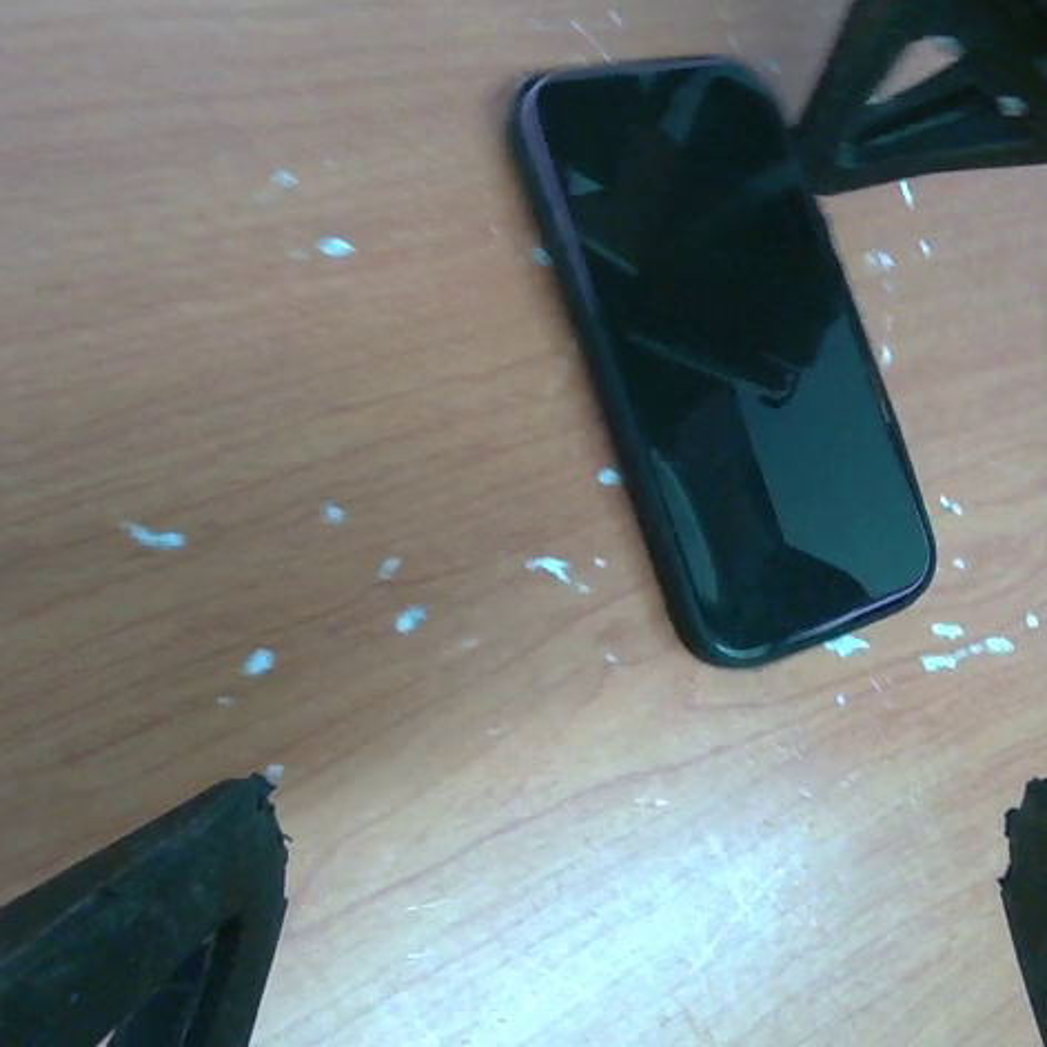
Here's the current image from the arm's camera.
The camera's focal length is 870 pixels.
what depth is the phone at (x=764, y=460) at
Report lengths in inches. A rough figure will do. The estimated depth of the phone at (x=764, y=460) from the camera is 8 inches.
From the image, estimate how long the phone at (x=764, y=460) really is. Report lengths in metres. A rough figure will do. The longest side of the phone at (x=764, y=460) is approximately 0.15 metres.
